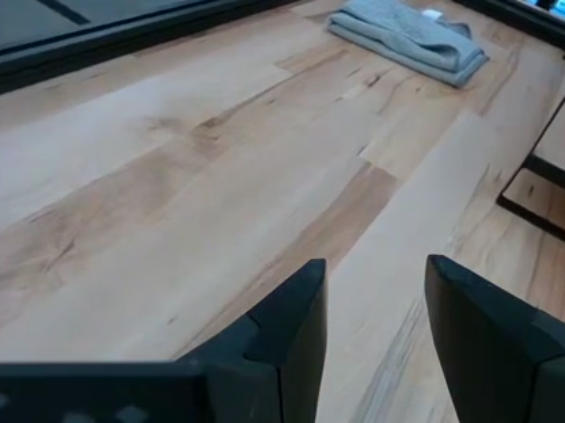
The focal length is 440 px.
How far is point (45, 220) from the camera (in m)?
0.210
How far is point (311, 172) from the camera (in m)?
0.288
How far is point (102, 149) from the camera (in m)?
0.254
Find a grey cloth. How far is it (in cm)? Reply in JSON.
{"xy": [428, 45], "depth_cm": 45.2}
